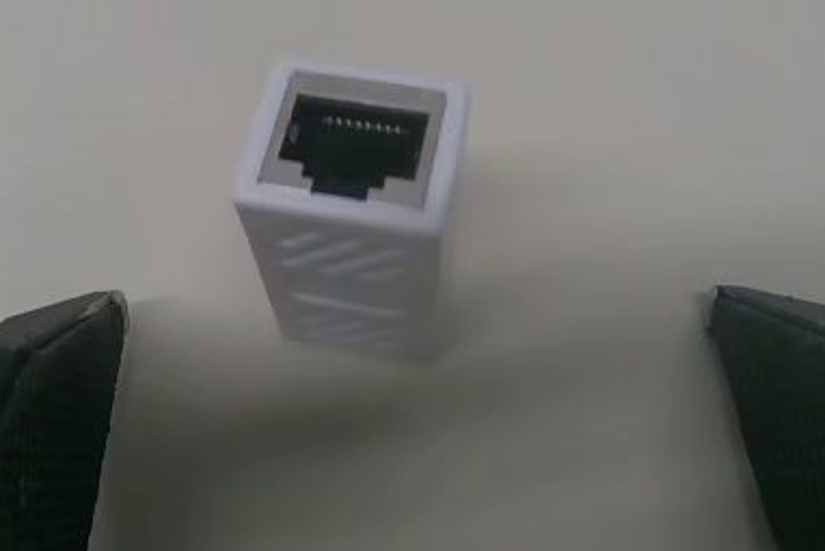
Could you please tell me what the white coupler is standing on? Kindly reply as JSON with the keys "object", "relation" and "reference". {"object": "white coupler", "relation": "on", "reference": "plain pale surface"}
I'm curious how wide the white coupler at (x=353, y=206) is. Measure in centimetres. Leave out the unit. 2
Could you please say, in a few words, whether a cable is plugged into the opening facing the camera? No, it is empty.
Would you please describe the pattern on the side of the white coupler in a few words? Slanted raised ridges
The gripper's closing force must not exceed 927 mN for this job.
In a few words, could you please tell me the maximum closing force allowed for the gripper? 927 mN
